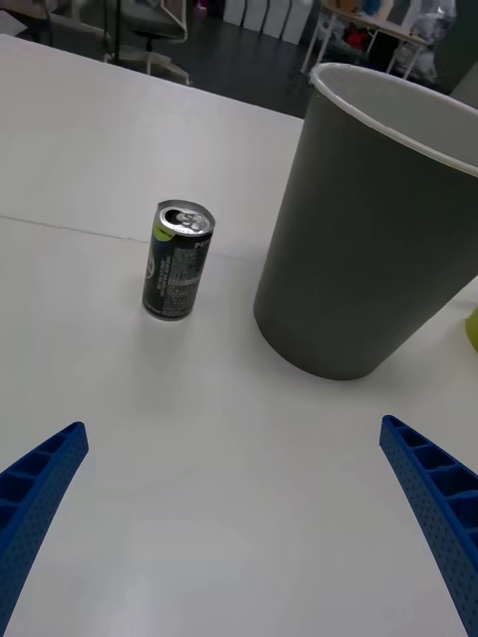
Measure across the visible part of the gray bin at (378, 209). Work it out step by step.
Physical span ≈ 28.5 cm
Edges: (343, 378), (416, 86)
Span in the image = √((416 − 343)² + (378 − 86)²) = 301 px
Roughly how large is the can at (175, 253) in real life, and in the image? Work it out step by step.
Physical span ≈ 11.3 cm
Edges: (159, 317), (189, 202)
Span in the image = √((189 − 159)² + (317 − 202)²) = 119 px
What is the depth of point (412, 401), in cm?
40.5
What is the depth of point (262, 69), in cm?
403.3
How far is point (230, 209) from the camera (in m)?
0.568
